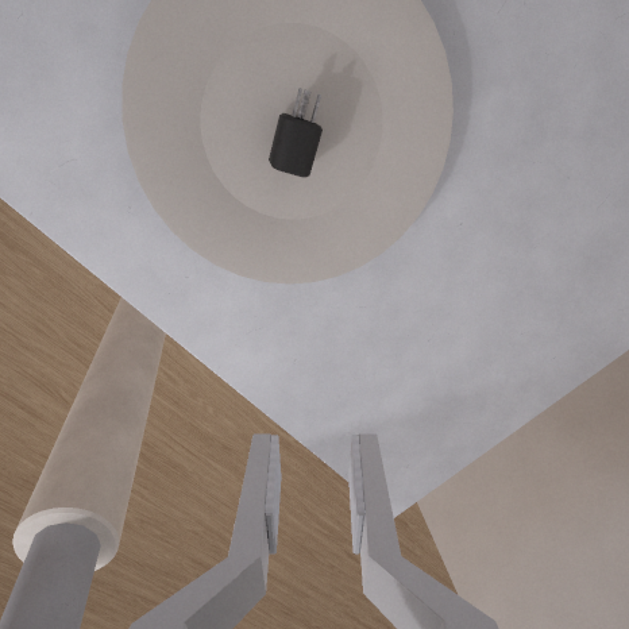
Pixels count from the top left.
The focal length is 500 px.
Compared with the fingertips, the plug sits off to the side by 1.2 centimetres left.
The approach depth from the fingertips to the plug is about 24.2 centimetres.
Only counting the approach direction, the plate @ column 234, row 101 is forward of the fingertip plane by 27.4 centimetres.
